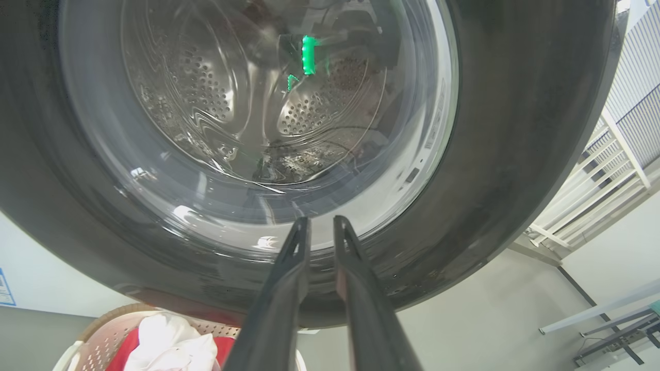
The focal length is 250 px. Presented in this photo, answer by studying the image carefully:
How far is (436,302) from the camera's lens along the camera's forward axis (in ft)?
3.360
